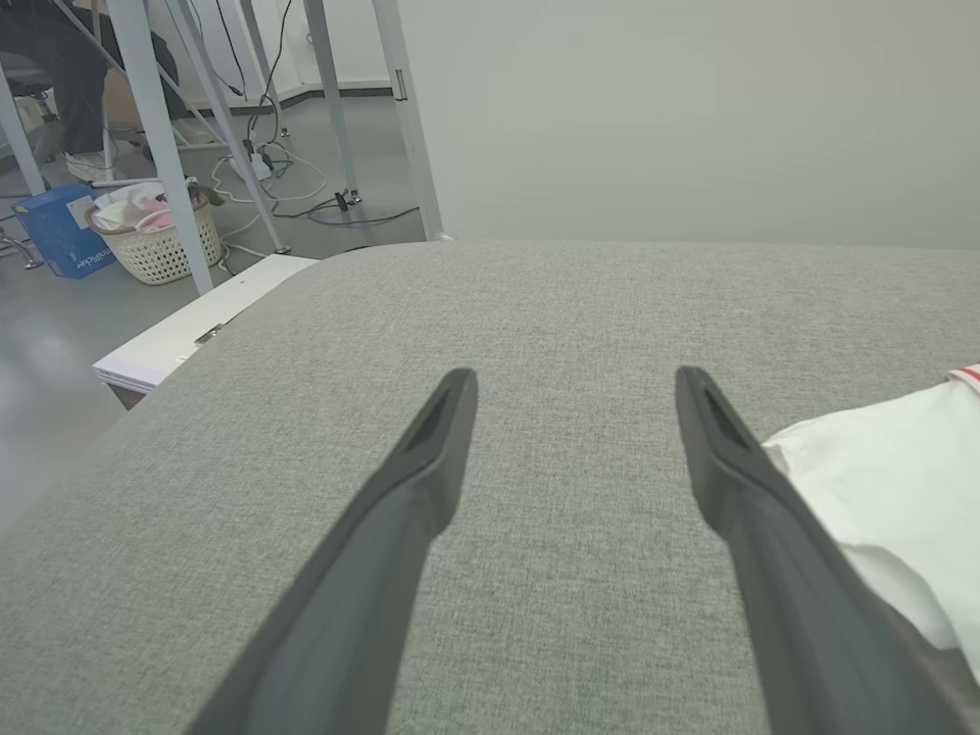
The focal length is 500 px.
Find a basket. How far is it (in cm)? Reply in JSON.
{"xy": [150, 253], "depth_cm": 112.5}
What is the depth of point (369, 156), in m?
1.914
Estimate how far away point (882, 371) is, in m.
0.252
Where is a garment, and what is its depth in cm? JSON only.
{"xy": [32, 29], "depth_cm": 152.1}
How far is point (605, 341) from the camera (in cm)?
28.7
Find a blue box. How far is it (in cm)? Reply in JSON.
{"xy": [50, 212], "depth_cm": 115.0}
